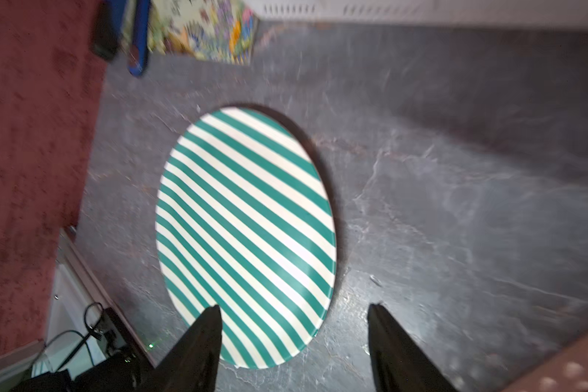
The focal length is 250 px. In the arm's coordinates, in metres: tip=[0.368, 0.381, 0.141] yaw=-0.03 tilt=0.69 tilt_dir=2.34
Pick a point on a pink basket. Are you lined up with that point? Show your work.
Pink basket: pixel (574, 366)
Going straight down, the gripper lands at: (371, 246)
Error right in the picture: about 0.112 m
Error up in the picture: about -0.044 m
Picture right, in the arm's axes = (cos(yaw), sin(yaw)) = (cos(-0.03), sin(-0.03)) = (1.000, -0.030)
Picture up, in the arm's axes = (-sin(yaw), cos(yaw)) = (0.030, 1.000)
Move = error right * picture right + error up * picture up = 0.112 * (1.000, -0.030) + (-0.044) * (0.030, 1.000) = (0.111, -0.047) m
Goal = tip + move = (0.368, 0.381) + (0.111, -0.047) = (0.479, 0.334) m
Distance to move = sqrt(0.111^2 + (-0.047)^2) = 0.121 m
Lined up (within 0.02 m)? 0.121 >= 0.02, so no
